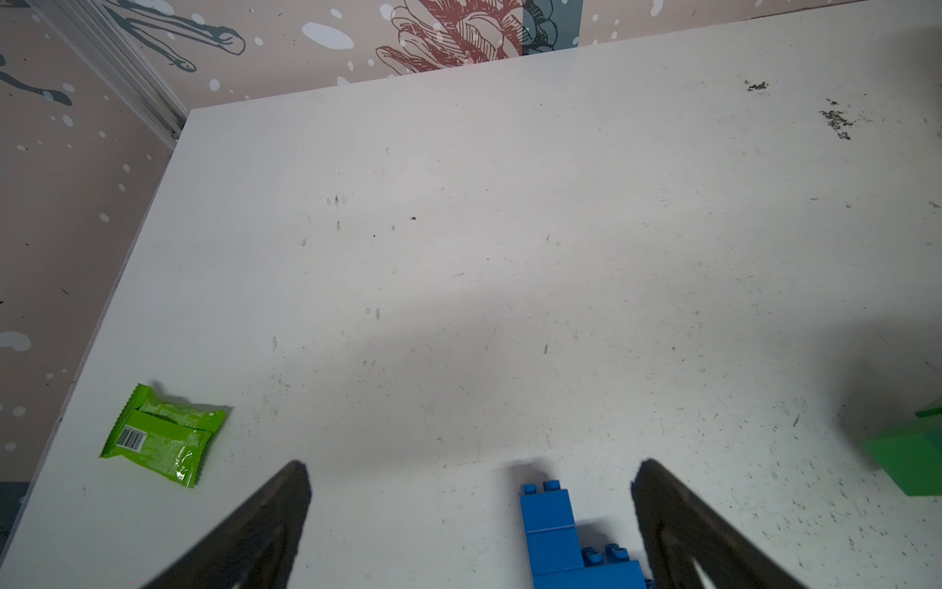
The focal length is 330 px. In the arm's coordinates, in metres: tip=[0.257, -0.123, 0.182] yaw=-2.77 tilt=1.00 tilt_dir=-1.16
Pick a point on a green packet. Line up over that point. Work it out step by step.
Green packet: at (162, 432)
Spot straight below the gripper: (480, 486)
Gap right in the picture ≈ -0.253 m
Gap up in the picture ≈ 0.034 m
Picture right, in the arm's axes = (cos(yaw), sin(yaw)) = (cos(-2.77), sin(-2.77)) = (-0.932, -0.363)
Picture up, in the arm's axes = (-sin(yaw), cos(yaw)) = (0.363, -0.932)
Move = gap right * picture right + gap up * picture up = -0.253 * (-0.932, -0.363) + 0.034 * (0.363, -0.932) = (0.248, 0.060) m
Target = tip + move = (0.257, -0.123) + (0.248, 0.060) = (0.505, -0.063) m
Distance to move = sqrt(0.248^2 + 0.060^2) = 0.255 m
Lined up already (within 0.02 m)? 0.255 >= 0.02, so no
